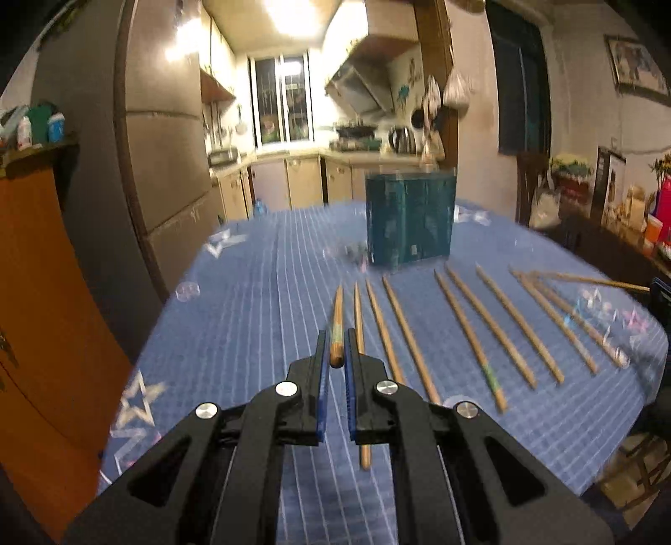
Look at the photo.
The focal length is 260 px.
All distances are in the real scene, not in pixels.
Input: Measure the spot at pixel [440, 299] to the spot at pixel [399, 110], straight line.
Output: approximately 79.8 inches
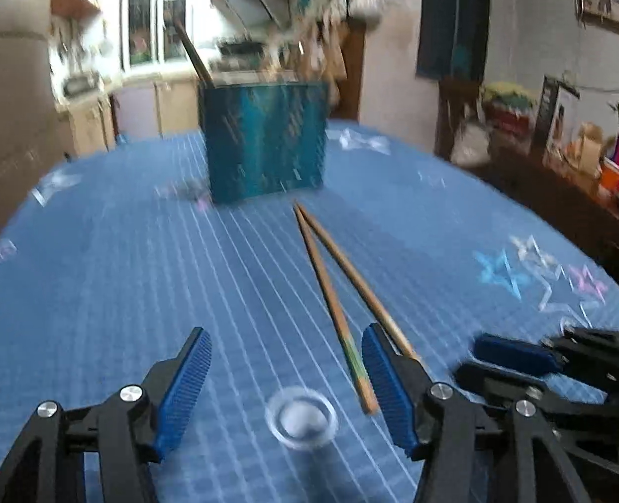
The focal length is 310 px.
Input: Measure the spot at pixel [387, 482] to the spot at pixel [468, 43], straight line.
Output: approximately 91.7 inches
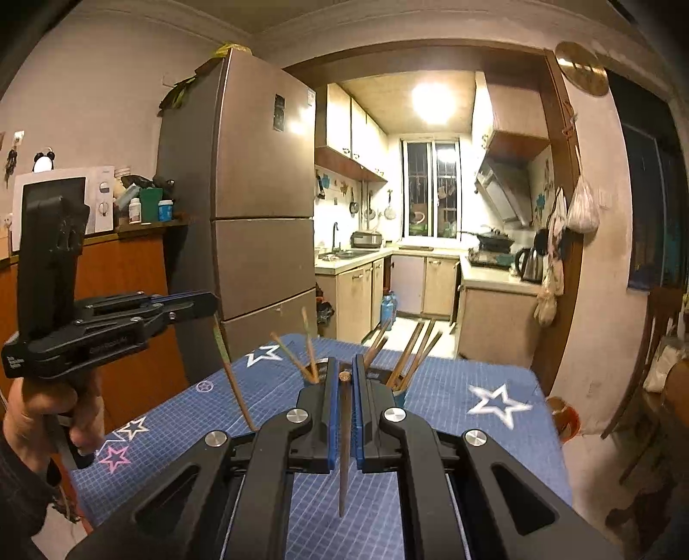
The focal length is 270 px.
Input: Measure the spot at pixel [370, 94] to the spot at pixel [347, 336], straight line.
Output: approximately 85.4 inches
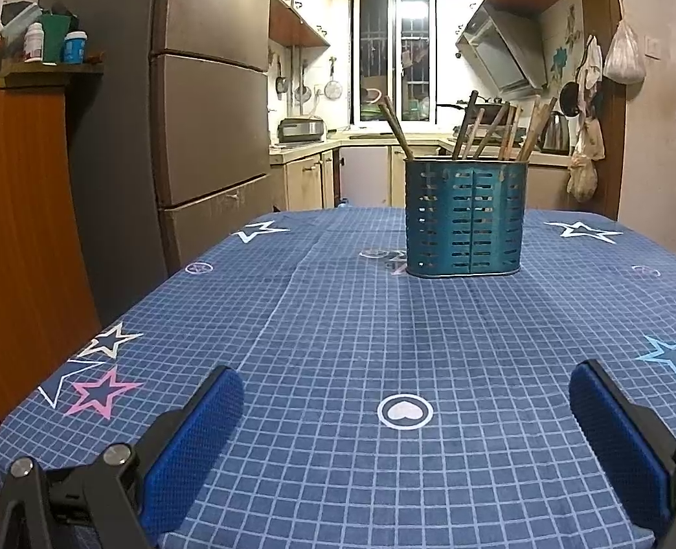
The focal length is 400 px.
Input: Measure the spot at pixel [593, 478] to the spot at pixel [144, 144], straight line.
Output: approximately 37.1 inches
